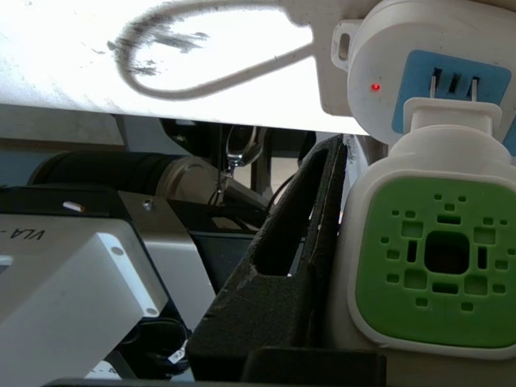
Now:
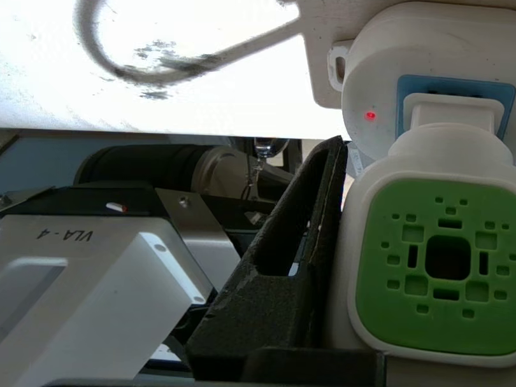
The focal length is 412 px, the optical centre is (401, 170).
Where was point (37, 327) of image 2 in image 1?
out of view
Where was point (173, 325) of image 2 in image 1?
[119, 339]
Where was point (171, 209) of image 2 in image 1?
[134, 212]
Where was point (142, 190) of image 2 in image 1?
[103, 193]
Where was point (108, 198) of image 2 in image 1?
[66, 198]
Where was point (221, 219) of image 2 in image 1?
[186, 222]
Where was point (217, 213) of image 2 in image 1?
[182, 216]
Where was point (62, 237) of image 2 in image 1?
[10, 235]
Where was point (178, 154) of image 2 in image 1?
[144, 162]
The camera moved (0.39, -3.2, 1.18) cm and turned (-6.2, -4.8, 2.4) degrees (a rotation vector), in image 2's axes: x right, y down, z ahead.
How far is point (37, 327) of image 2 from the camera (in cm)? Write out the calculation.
In image 1: out of view, so can't triangulate
Depth ≈ 32.0 cm
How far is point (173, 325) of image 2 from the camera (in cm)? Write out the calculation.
In image 1: (119, 339)
Lens distortion: small
Without the rotation = (119, 339) rotated by (6.2, 4.8, -2.4) degrees = (182, 292)
Shift in y = 292 - 325 = -33 px
Pixels from centre = 292 - 170 = 122 px
Depth = (focal length · move down - pixels from centre · move ahead) / shift = (412 · (-3.2) - 122 · 1.18) / (-33) = (-1318.4 - 143.96) / (-33) = -1462.36 / (-33) = 44.3 cm
